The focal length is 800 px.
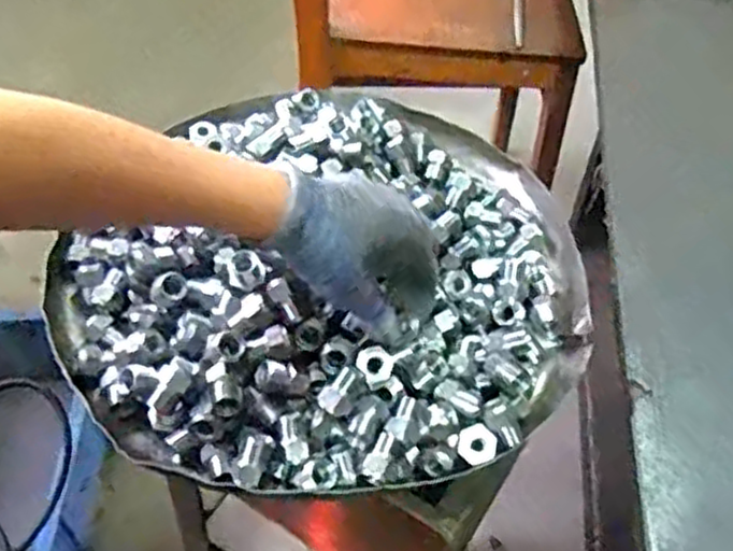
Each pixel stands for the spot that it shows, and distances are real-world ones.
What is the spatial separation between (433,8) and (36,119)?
2.858 ft

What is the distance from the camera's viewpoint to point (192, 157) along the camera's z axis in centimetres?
39.3

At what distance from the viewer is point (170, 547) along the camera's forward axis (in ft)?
3.542

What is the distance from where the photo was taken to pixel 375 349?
50.4 cm

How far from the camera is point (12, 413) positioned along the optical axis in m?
1.005

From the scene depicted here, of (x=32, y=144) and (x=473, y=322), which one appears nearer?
(x=32, y=144)

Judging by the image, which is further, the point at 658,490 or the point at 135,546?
the point at 135,546

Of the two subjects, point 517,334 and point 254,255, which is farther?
point 517,334

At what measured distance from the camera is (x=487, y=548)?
40.45 inches

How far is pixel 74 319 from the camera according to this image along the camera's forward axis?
0.555 m

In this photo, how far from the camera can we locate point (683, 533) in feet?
1.445

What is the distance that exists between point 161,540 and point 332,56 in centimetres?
68.8

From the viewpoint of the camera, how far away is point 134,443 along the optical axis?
50.1 cm

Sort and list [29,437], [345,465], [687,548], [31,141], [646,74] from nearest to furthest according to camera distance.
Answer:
[31,141] < [687,548] < [345,465] < [646,74] < [29,437]

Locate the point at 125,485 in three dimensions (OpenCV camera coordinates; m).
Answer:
(-0.323, 0.282, 1.075)

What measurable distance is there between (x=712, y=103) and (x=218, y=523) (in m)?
0.769

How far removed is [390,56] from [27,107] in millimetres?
767

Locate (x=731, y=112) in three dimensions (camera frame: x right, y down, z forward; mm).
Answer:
(312, -139, 684)

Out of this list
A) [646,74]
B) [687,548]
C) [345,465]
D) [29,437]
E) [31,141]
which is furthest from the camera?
[29,437]

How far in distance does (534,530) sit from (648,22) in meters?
0.634

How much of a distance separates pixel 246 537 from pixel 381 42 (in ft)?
2.209

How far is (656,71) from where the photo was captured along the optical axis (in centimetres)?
71.8

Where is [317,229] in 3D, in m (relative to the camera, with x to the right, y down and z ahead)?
(-0.025, -0.024, 0.417)
